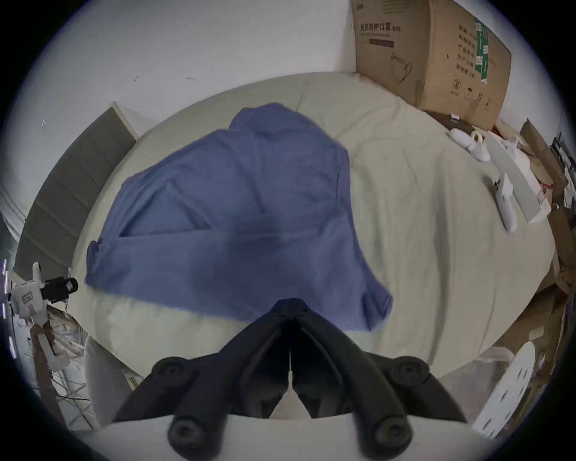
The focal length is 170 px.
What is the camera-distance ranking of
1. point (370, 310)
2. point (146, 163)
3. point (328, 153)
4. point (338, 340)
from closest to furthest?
point (338, 340)
point (370, 310)
point (328, 153)
point (146, 163)

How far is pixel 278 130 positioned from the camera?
31.6 centimetres

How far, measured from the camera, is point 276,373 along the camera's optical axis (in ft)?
0.225

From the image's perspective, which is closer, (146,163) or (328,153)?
(328,153)

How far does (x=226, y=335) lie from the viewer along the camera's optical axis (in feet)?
0.508

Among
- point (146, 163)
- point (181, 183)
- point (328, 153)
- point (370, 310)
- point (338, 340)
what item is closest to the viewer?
point (338, 340)

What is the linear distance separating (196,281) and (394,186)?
0.974 feet

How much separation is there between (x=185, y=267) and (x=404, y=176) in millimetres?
345

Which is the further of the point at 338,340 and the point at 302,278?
the point at 302,278

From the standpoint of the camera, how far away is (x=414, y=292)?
0.142m

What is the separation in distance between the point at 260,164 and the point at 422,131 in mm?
381

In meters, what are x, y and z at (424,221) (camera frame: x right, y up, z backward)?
(0.178, 0.012, -0.176)

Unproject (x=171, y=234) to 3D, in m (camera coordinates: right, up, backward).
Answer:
(-0.189, -0.005, -0.235)

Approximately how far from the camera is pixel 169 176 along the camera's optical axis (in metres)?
0.327

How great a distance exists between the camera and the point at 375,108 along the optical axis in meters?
0.336

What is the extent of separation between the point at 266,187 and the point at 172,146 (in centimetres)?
43.8

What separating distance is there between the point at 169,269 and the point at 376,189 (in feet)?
1.033

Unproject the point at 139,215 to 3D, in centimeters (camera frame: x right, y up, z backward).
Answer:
(-33.4, 3.4, -28.8)

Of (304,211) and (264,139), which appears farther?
(264,139)

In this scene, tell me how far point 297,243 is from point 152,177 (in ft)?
1.462

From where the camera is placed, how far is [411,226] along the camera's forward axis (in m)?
0.177

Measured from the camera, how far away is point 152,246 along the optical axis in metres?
0.234

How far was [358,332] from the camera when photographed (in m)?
0.138
